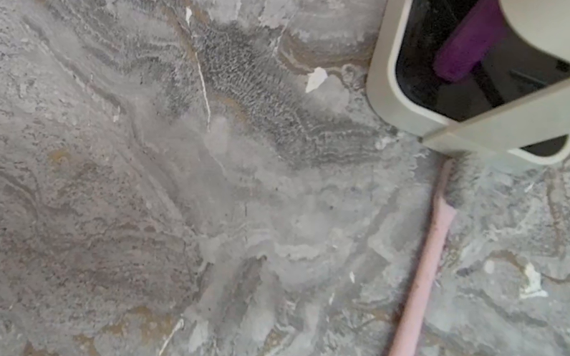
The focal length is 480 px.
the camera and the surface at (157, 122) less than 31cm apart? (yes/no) Yes.
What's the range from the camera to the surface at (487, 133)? Around 19.9cm.
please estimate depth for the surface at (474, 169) Around 21.3cm.
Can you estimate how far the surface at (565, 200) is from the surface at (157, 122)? Around 17.9cm.
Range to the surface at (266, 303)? Around 19.7cm.
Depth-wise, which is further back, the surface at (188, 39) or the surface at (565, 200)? The surface at (565, 200).
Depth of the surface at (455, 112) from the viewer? Around 21.4cm.
